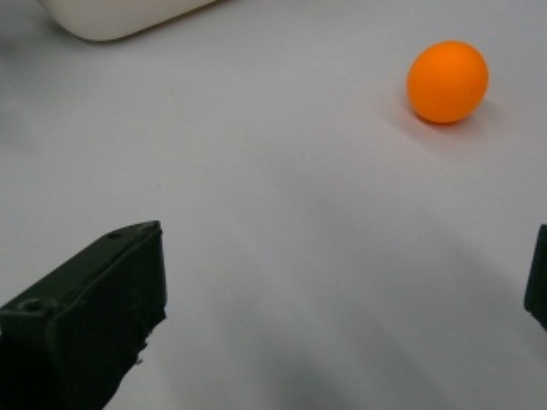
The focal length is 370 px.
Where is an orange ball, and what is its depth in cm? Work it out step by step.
Pixel: (447, 84)
Endpoints: (407, 82), (488, 82)
Apparent span = 488 - 407 = 81 px
Actual span ≈ 3.8 cm
Distance from the camera = focal length · actual span / apparent span = 370 · 3.8 / 81 = 17.4 cm
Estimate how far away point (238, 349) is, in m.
0.135
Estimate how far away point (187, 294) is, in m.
0.149
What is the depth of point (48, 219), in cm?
17.3
